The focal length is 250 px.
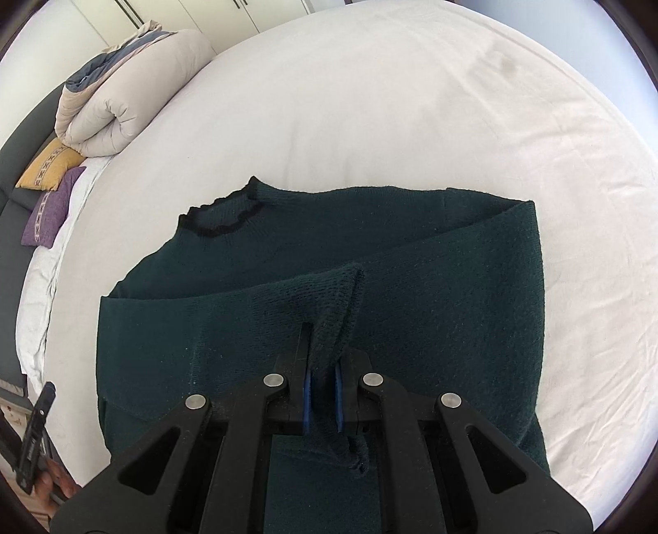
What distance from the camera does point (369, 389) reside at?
76mm

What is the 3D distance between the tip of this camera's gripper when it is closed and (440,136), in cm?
27.1

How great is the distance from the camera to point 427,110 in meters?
0.285

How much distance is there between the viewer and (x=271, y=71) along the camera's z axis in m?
0.531

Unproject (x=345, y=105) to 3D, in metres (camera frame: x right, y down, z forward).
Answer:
(0.034, -0.251, 0.348)

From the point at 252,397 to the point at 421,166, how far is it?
0.270 m

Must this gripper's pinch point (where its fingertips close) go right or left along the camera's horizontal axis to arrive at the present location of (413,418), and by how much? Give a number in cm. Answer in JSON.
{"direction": "right", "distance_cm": 2.4}

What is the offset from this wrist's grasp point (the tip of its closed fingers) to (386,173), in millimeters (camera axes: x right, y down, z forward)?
(68, -138, 137)

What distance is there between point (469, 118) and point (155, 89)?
1.243 m

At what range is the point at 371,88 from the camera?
1.148ft

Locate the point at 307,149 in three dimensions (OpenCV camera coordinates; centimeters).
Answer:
(-2.3, -15.9, 32.8)

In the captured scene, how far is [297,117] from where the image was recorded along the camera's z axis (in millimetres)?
374

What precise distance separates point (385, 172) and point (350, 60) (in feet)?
1.227

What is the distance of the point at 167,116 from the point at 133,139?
0.268 metres

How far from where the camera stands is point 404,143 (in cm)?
27.5

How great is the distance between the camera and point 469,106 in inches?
10.37

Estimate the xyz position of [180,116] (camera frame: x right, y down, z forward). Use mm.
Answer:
(-465, -477, 625)

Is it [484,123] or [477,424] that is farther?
[484,123]

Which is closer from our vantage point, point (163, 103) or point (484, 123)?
point (484, 123)

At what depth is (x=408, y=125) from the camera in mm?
285

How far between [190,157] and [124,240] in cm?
22.7

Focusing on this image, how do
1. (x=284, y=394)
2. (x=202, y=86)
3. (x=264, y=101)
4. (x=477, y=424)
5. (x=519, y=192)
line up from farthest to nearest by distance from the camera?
1. (x=202, y=86)
2. (x=264, y=101)
3. (x=519, y=192)
4. (x=284, y=394)
5. (x=477, y=424)

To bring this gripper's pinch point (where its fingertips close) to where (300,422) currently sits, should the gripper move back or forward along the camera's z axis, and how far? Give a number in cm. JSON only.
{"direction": "back", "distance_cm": 6.2}

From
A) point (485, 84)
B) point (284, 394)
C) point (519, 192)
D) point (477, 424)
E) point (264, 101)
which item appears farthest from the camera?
point (264, 101)

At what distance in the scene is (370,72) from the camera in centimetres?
37.5

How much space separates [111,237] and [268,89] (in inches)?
20.10

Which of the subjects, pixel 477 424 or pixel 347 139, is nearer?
pixel 477 424
